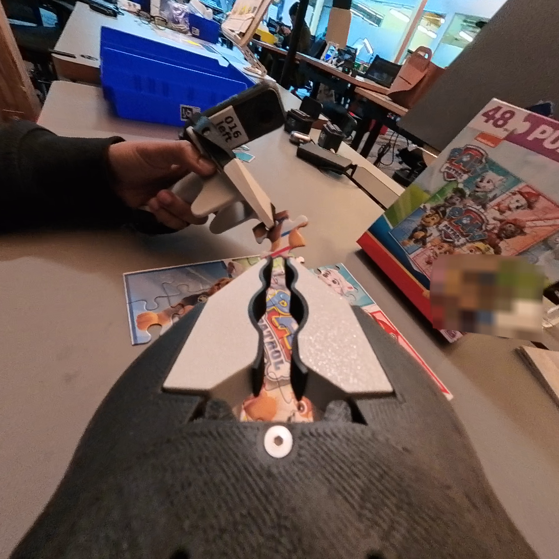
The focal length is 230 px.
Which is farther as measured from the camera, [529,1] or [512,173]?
[529,1]

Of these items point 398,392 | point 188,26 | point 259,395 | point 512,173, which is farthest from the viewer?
point 188,26

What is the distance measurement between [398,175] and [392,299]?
2.81 m

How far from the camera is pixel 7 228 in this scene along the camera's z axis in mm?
226

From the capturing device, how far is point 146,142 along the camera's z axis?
0.22m

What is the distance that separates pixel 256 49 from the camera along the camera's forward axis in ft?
11.79

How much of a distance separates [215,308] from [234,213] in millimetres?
152

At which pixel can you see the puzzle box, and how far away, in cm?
(472, 217), 26.2 cm

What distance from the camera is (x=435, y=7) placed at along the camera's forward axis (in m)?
4.94

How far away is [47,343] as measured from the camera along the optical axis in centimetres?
17.4

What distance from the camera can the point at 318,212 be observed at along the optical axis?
0.42 m

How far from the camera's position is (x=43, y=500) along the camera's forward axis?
125mm

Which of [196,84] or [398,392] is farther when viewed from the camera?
[196,84]

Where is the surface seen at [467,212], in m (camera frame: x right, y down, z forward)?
(0.213, -0.076, 0.265)

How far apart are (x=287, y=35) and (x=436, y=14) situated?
3.97 meters

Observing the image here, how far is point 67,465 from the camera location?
0.14 m

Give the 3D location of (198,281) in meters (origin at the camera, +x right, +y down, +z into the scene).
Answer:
(-0.086, 0.002, 0.248)

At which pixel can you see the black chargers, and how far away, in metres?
[331, 137], 0.647 metres

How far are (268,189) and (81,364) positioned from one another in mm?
365
